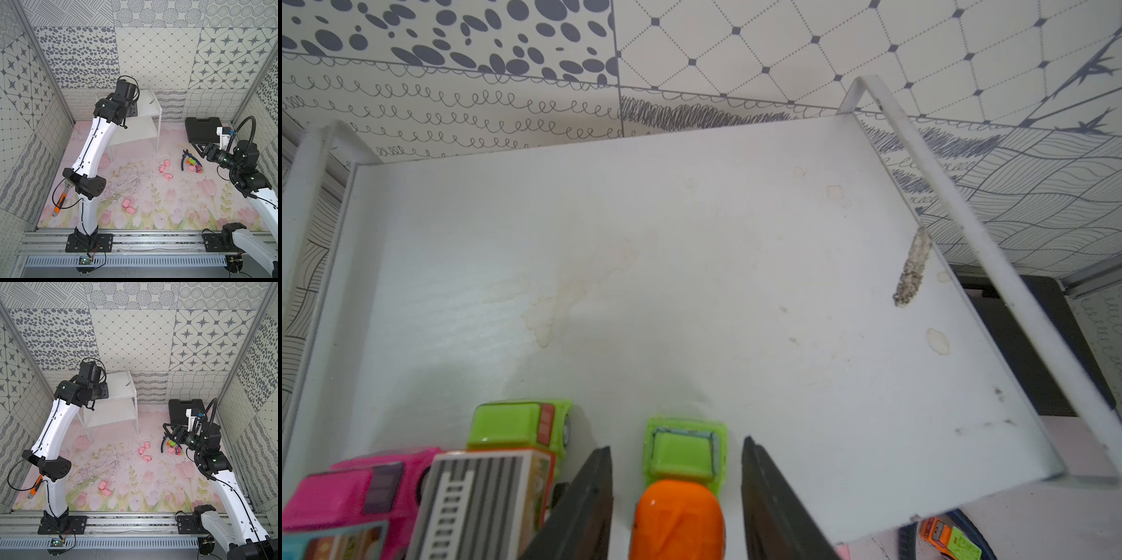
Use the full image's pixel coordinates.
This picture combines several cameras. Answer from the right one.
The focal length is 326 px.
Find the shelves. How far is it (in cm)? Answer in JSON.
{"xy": [672, 251], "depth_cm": 16.0}
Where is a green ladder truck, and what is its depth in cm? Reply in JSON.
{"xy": [516, 426], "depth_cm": 9.9}
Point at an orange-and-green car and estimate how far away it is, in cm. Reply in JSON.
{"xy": [679, 521], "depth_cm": 8.2}
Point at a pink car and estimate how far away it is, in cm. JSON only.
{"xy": [355, 487], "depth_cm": 9.0}
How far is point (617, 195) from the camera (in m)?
0.172
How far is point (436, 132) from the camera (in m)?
0.378
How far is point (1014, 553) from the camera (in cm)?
40.6
